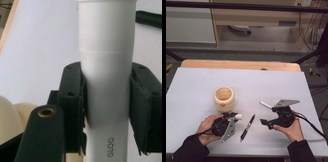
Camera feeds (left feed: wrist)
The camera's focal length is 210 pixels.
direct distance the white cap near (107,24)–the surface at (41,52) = 242 mm
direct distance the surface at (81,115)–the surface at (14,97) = 269 mm
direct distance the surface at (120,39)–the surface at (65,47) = 192 mm
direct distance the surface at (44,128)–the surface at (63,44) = 219 mm
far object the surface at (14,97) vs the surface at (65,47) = the surface at (14,97)
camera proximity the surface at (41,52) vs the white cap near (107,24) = the white cap near (107,24)
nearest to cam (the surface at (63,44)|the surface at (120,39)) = the surface at (120,39)
